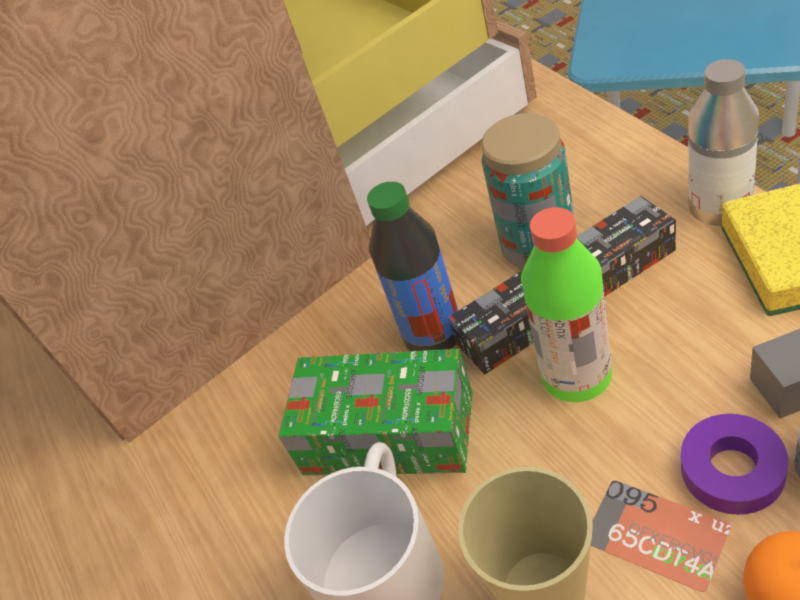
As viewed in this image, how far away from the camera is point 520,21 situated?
2553 mm

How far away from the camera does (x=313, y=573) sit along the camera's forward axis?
2.027 feet

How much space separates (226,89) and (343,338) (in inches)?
9.76

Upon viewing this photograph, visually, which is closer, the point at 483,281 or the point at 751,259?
the point at 751,259

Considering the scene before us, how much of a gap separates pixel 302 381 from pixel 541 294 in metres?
0.21

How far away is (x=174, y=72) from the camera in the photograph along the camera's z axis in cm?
63.5

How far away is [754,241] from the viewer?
71.5 centimetres

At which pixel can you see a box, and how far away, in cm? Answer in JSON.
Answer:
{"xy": [379, 410], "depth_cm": 65.9}

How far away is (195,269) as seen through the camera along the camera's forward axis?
73.2 centimetres

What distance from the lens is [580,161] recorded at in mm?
878

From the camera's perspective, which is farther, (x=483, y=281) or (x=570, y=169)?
(x=570, y=169)

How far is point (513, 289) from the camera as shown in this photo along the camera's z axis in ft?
2.41

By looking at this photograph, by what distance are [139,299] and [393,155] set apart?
0.28 m

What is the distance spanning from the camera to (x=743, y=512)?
599 mm

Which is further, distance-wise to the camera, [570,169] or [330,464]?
[570,169]

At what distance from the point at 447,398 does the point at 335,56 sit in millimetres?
417

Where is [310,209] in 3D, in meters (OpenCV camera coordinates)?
(-0.080, -0.081, 0.780)

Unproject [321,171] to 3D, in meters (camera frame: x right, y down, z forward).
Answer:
(-0.069, -0.113, 0.767)
